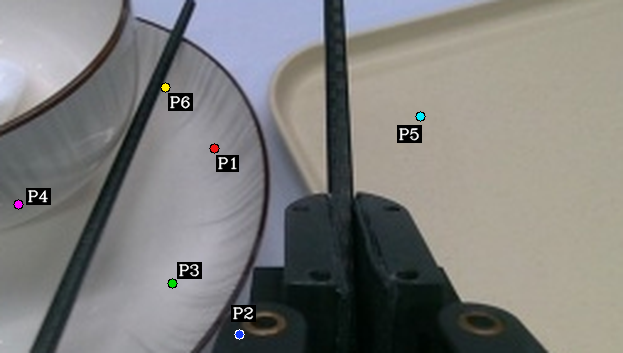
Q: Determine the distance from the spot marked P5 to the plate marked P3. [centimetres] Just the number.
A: 12.5
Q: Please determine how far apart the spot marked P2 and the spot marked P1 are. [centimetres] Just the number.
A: 14.1
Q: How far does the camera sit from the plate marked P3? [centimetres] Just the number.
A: 17.2
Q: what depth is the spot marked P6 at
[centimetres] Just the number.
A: 21.2
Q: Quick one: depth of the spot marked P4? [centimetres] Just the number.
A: 14.3
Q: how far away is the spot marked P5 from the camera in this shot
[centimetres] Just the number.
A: 23.0
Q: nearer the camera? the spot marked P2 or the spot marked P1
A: spot marked P2
